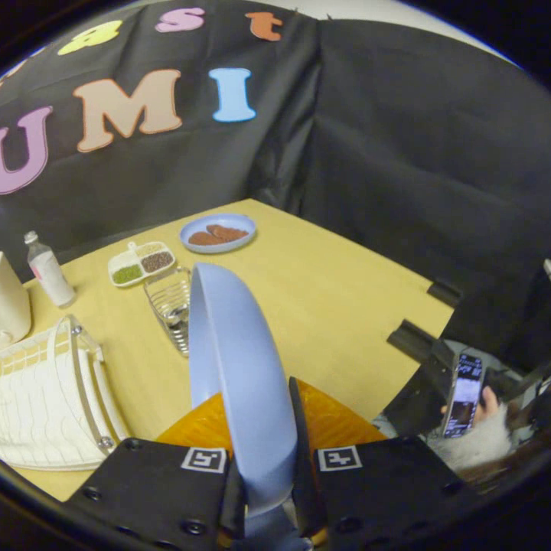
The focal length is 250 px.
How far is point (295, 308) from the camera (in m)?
0.44
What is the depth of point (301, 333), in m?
0.39
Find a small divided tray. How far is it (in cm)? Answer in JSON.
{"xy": [129, 265], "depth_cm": 53.7}
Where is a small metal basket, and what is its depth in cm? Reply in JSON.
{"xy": [166, 288], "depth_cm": 48.9}
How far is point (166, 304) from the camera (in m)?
0.45
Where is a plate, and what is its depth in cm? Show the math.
Position in the image: (231, 220)
Opposite edges: (180, 238), (256, 228)
Size in the image = √((256 - 180)² + (238 - 228)²) = 77 px
True size ≈ 21.3 cm
Depth = focal length · true size / size in the image = 250 · 21.3 / 77 = 69.2 cm
